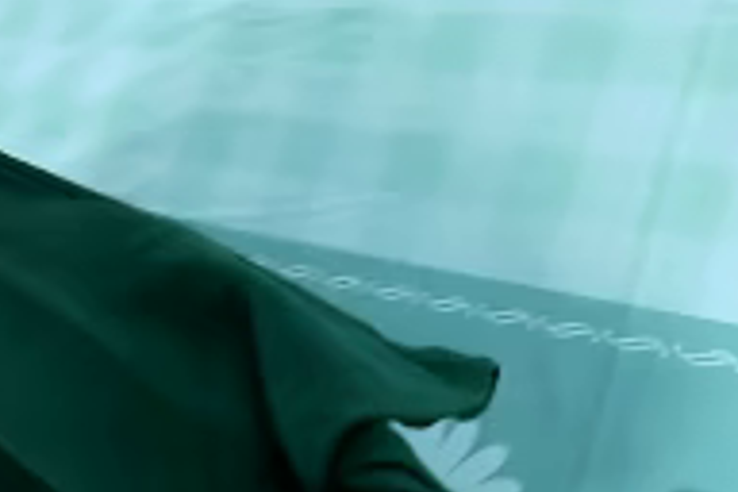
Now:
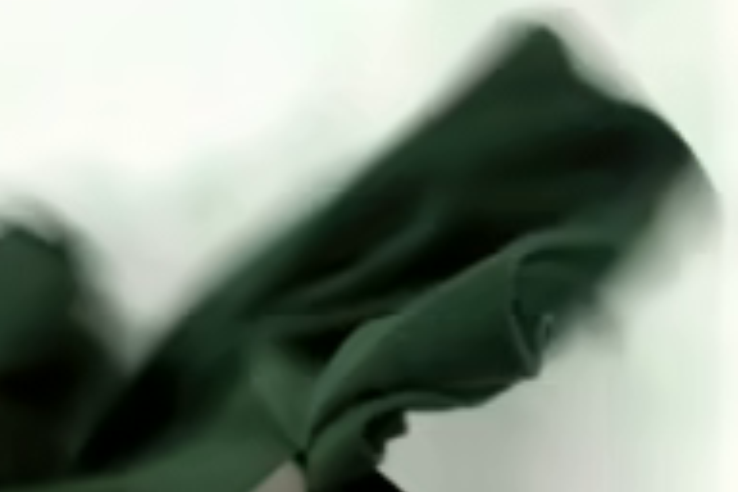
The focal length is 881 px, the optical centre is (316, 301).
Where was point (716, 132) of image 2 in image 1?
out of view
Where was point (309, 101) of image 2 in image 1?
out of view
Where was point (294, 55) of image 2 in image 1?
out of view
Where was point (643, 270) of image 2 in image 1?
out of view
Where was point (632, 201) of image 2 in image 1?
out of view
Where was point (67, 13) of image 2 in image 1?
out of view
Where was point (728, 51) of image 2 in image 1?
out of view
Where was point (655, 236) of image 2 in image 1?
out of view
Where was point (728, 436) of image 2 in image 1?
out of view
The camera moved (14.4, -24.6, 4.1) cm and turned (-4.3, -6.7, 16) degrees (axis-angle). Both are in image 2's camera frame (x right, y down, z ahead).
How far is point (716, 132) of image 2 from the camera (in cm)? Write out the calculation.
Match in image 1: out of view, so can't triangulate
Depth ~ 31.4 cm
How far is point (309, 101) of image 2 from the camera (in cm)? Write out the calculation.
Match in image 1: out of view, so can't triangulate
Depth ~ 41.3 cm
